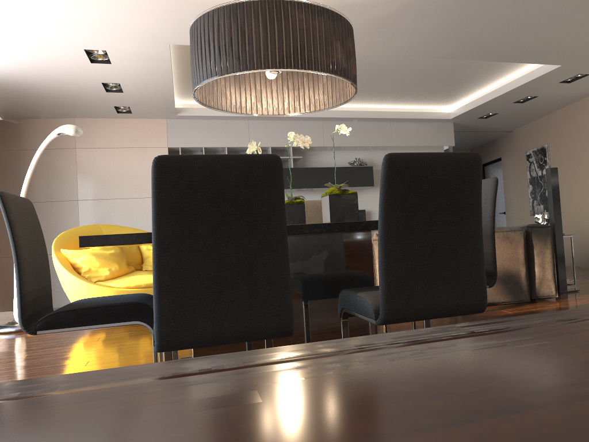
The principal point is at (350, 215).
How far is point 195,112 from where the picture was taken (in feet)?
23.1

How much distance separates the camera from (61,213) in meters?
6.68

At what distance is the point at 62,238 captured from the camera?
508cm

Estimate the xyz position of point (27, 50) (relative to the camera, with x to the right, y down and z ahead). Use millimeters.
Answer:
(-2836, -1452, 4455)

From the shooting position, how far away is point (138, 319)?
2071 millimetres

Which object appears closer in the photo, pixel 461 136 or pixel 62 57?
pixel 62 57

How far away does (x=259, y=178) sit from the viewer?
4.95ft

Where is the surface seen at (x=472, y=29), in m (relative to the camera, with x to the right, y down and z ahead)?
(1.11, -1.69, 4.58)

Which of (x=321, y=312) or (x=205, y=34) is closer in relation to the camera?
(x=205, y=34)

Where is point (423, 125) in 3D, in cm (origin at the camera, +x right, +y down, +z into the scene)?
(121, -149, 835)

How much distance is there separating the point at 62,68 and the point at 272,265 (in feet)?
14.8

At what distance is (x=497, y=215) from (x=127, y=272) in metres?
7.70

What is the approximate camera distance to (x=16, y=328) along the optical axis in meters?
4.68

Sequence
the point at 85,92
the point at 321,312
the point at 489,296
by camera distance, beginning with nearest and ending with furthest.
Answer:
1. the point at 321,312
2. the point at 489,296
3. the point at 85,92

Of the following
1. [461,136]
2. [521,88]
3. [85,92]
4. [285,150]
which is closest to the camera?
[85,92]

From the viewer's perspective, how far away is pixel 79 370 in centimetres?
303

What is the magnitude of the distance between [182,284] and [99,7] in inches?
125

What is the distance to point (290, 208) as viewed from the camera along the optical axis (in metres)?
2.44

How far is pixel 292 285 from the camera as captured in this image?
7.97ft

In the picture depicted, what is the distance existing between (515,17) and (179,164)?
3864 millimetres

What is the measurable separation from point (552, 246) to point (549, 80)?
108 inches

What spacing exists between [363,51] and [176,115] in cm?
324

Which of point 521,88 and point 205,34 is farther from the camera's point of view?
point 521,88
